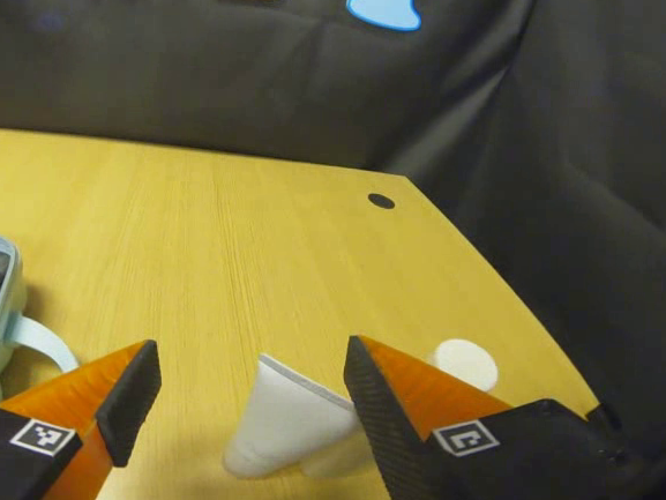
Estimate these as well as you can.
Operator: Next, the distance between the spot at pixel (165, 265) and the white cap at (465, 362).
Robot: 33.0 centimeters
Operator: Answer this for the image: the white cap at (465, 362) closer to the camera than the spot at pixel (199, 412)? True or false?
Robot: True
Operator: distance from camera to the spot at pixel (124, 173)?
Robot: 48.3 centimeters
Operator: Q: distance between the spot at pixel (199, 412) and the spot at pixel (307, 191)?
Robot: 45.3 centimeters
Operator: Say which is nearer to the lens: the spot at pixel (47, 241) or the spot at pixel (341, 200).
Robot: The spot at pixel (47, 241)
Operator: Am I right that the spot at pixel (165, 265) is closer to the camera than the spot at pixel (346, 45), or not? True or false?
Robot: True
Operator: What is the depth value of the spot at pixel (307, 191)?
Robot: 61.7 centimeters
